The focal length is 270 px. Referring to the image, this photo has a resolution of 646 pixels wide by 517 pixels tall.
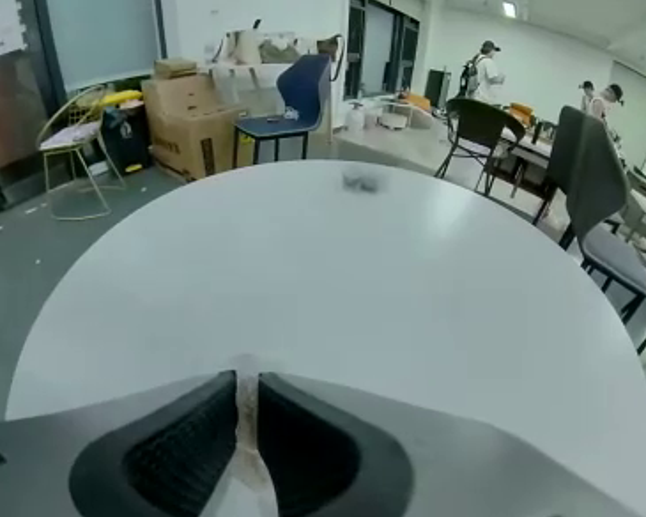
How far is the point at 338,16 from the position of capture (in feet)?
8.93

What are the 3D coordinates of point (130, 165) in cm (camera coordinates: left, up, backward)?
(147.7, 73.3, -164.4)

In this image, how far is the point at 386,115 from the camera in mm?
4481

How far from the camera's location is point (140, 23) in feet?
4.47

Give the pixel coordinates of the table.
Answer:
[383,300]

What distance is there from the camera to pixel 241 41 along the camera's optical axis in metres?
1.47

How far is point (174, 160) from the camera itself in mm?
1581

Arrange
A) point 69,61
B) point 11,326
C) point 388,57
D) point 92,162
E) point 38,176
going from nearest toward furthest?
point 11,326 < point 69,61 < point 38,176 < point 92,162 < point 388,57

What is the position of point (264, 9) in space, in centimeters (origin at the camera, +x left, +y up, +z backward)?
(40.2, 235.3, -190.1)

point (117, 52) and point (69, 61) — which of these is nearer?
point (69, 61)

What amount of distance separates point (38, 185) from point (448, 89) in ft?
25.47

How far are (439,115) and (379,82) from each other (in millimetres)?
1797

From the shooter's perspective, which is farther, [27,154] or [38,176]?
[38,176]

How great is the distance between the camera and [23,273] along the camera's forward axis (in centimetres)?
82.7

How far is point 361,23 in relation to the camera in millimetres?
3520

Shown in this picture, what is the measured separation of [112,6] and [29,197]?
171.2 cm

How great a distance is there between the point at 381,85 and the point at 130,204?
552.7cm

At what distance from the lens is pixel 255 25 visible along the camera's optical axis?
1454 millimetres
